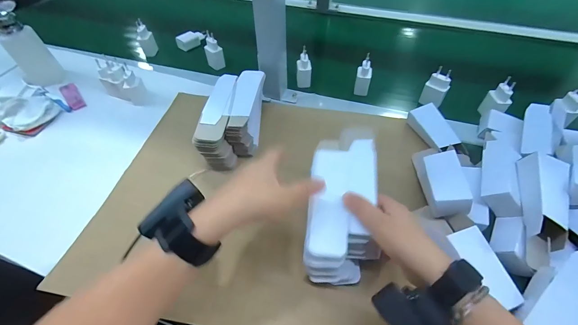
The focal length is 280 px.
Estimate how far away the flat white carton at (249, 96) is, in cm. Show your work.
Edge pixels: (254, 70), (245, 116)
Real span ≈ 7.7 cm
Span in the image = sqrt((254 - 245)^2 + (116 - 70)^2) = 47 px
Depth = focal length * real span / span in the image = 280 * 7.7 / 47 = 45.9 cm
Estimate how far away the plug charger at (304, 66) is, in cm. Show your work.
Edge pixels: (304, 45), (304, 88)
Real span ≈ 9.1 cm
Span in the image = 88 - 45 = 43 px
Depth = focal length * real span / span in the image = 280 * 9.1 / 43 = 59.3 cm
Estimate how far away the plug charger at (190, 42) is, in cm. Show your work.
Edge pixels: (177, 46), (204, 34)
Real span ≈ 7.8 cm
Span in the image = sqrt((204 - 177)^2 + (46 - 34)^2) = 30 px
Depth = focal length * real span / span in the image = 280 * 7.8 / 30 = 72.8 cm
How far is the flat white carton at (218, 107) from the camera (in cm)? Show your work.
Edge pixels: (228, 74), (205, 139)
Real span ≈ 11.0 cm
Span in the image = sqrt((228 - 205)^2 + (139 - 74)^2) = 69 px
Depth = focal length * real span / span in the image = 280 * 11.0 / 69 = 44.6 cm
